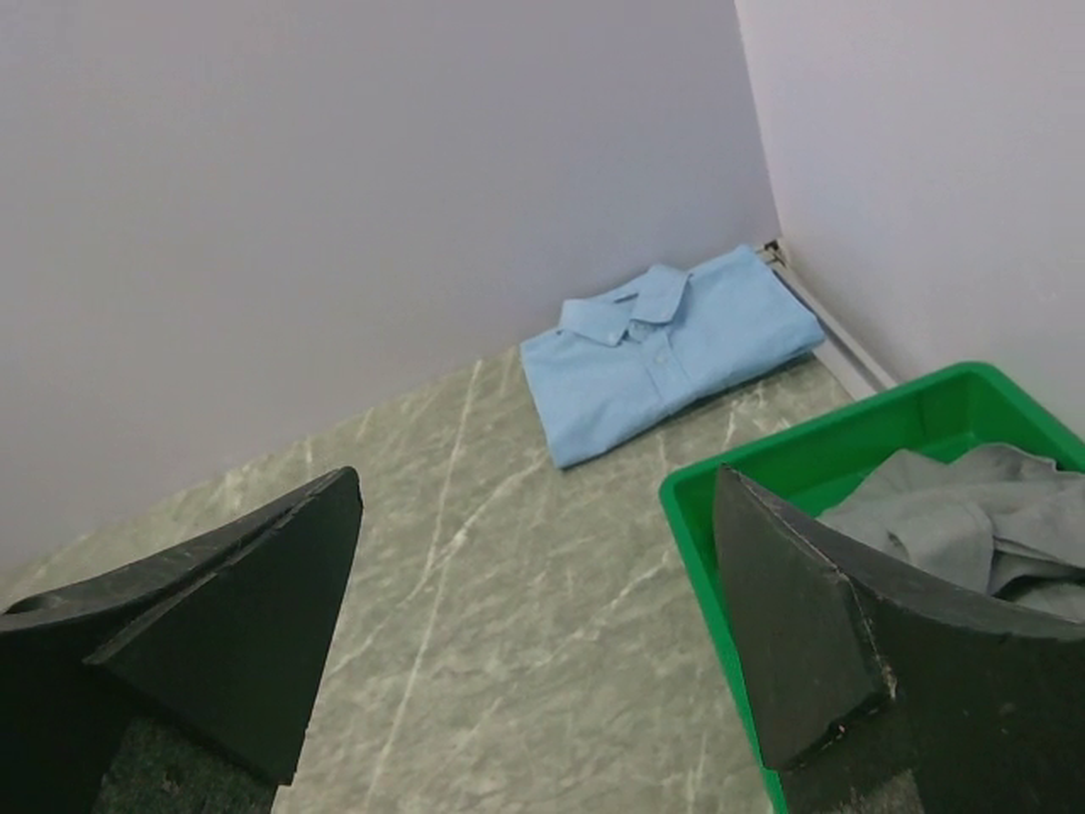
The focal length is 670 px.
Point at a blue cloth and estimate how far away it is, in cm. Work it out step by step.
Position in the image: (634, 351)
Edges: (534, 401), (779, 280)
Size in pixels = √((779 - 534)² + (401 - 280)²) = 273 px
Physical size ≈ 27.2 cm
Depth = focal length · physical size / size in pixels = 670 · 27.2 / 273 = 66.8 cm
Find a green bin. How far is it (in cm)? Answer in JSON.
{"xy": [967, 406], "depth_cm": 47.2}
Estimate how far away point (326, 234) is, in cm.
70.6
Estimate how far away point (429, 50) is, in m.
0.62
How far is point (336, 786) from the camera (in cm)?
48.5
